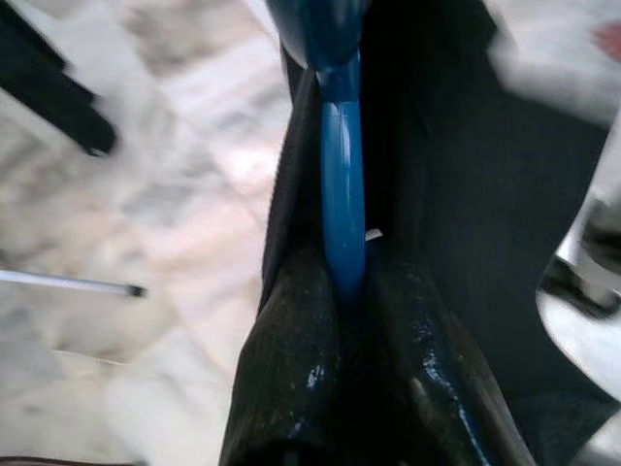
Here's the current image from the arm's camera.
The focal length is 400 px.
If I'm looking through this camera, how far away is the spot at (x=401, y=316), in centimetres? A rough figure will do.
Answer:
6 centimetres
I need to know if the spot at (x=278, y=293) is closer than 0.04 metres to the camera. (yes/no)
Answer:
no
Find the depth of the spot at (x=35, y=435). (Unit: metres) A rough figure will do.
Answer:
0.94 metres
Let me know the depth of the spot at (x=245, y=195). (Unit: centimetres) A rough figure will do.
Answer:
93 centimetres
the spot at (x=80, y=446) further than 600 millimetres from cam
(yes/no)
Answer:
yes
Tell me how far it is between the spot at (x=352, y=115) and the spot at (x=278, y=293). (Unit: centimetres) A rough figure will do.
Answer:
4 centimetres
